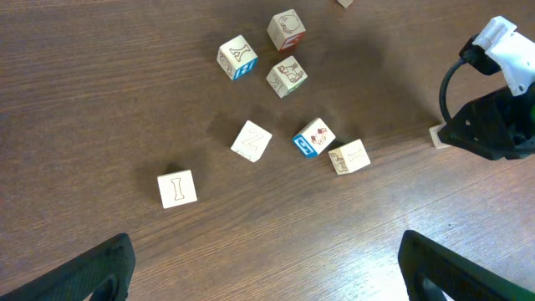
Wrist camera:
If an object at the centre and the plain-topped block at (x=349, y=158) were listed from right to left, would the plain-topped block at (x=349, y=158) be listed after or before the centre object?
a. after
b. before
b. before
Which side, right or left, should the arm veer to deliberately nudge the plain-topped block at (x=349, y=158)?
a. left
b. right
b. right
